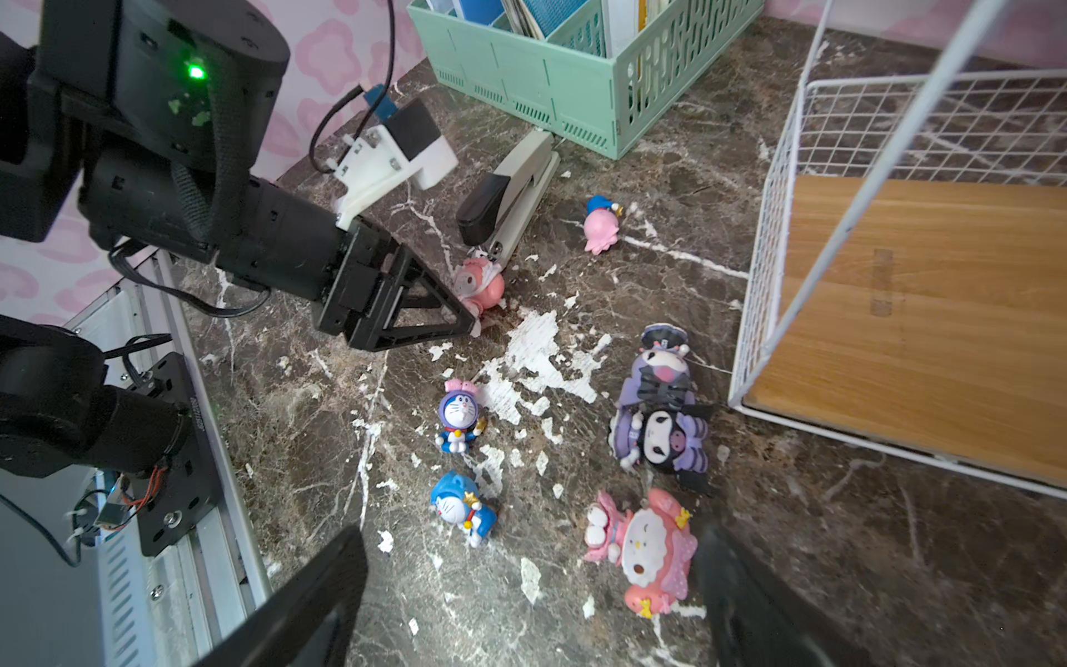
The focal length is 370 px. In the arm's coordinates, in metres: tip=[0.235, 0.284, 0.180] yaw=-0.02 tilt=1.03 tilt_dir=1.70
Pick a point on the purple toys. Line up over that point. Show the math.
Purple toys: pixel (657, 404)
Where the gripper would land: (593, 565)
Gap right in the image ≈ 0.050 m
Gap up in the image ≈ 0.085 m
Image right, in the arm's axes = (cos(yaw), sin(yaw)) = (cos(-0.02), sin(-0.02)) = (1.000, -0.020)
Image up, in the arm's axes = (-sin(yaw), cos(yaw)) = (0.020, 1.000)
Move = gap right · image right + gap up · image up = 0.050 · (1.000, -0.020) + 0.085 · (0.020, 1.000) = (0.052, 0.084) m
New position = tip + move = (0.235, 0.284) + (0.052, 0.084) = (0.287, 0.368) m
Length of the move = √(0.052² + 0.084²) = 0.099 m
Lined up before moving (within 0.02 m)? 0.099 ≥ 0.02, so no
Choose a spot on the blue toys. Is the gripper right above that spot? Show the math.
Blue toys: pixel (459, 413)
Where the gripper would land: (593, 565)
Gap right in the image ≈ -0.089 m
Gap up in the image ≈ 0.090 m
Image right, in the arm's axes = (cos(yaw), sin(yaw)) = (cos(-0.02), sin(-0.02)) = (1.000, -0.020)
Image up, in the arm's axes = (-sin(yaw), cos(yaw)) = (0.020, 1.000)
Move = gap right · image right + gap up · image up = -0.089 · (1.000, -0.020) + 0.090 · (0.020, 1.000) = (-0.087, 0.092) m
New position = tip + move = (0.235, 0.284) + (-0.087, 0.092) = (0.148, 0.376) m
Length of the move = √((-0.087)² + 0.092²) = 0.127 m
Lined up (within 0.02 m)? 0.127 ≥ 0.02, so no
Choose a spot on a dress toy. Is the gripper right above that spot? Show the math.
Dress toy: pixel (641, 549)
Where the gripper would land: (593, 565)
Gap right in the image ≈ 0.028 m
Gap up in the image ≈ 0.007 m
Image right, in the arm's axes = (cos(yaw), sin(yaw)) = (cos(-0.02), sin(-0.02)) = (1.000, -0.020)
Image up, in the arm's axes = (-sin(yaw), cos(yaw)) = (0.020, 1.000)
Move = gap right · image right + gap up · image up = 0.028 · (1.000, -0.020) + 0.007 · (0.020, 1.000) = (0.028, 0.006) m
New position = tip + move = (0.235, 0.284) + (0.028, 0.006) = (0.263, 0.290) m
Length of the move = √(0.028² + 0.006²) = 0.029 m
Lined up (within 0.02 m)? 0.029 ≥ 0.02, so no
